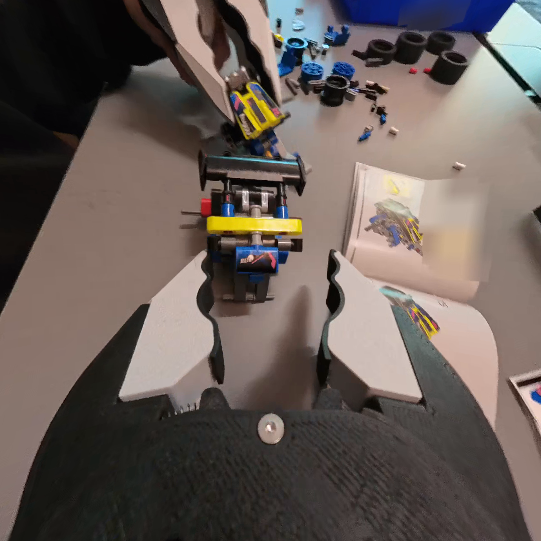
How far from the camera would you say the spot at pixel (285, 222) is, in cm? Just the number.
13.3
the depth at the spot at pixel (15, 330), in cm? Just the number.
15.4
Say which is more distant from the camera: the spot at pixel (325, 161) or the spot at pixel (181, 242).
spot at pixel (325, 161)
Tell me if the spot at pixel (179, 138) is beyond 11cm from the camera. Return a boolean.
True
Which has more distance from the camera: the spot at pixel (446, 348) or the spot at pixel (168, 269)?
spot at pixel (168, 269)
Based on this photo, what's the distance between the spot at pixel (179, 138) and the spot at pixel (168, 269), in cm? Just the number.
15.8
